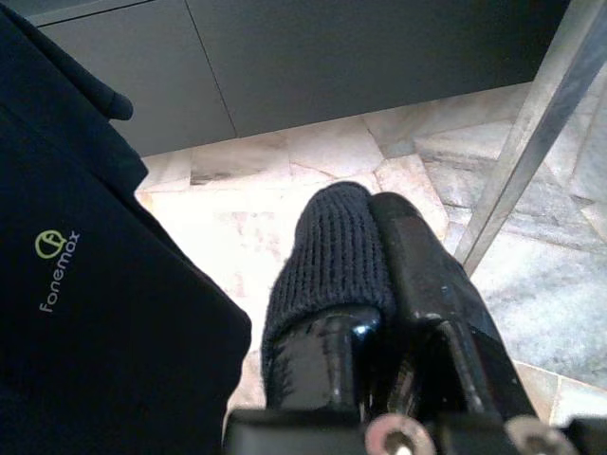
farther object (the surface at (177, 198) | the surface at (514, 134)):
surface at (177, 198)
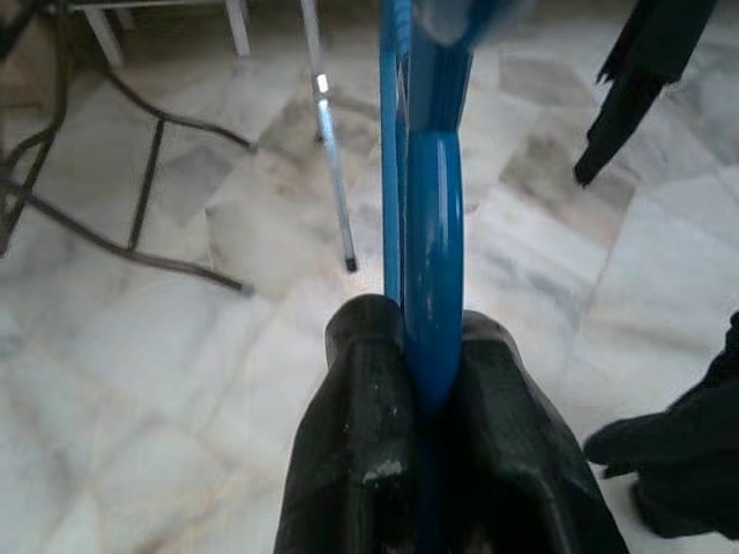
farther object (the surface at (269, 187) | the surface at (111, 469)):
surface at (269, 187)
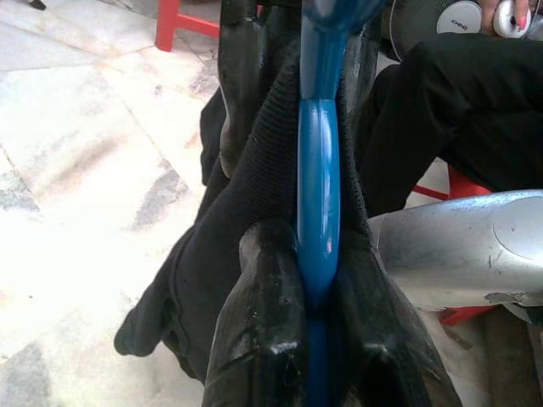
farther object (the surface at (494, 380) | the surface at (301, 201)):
surface at (494, 380)
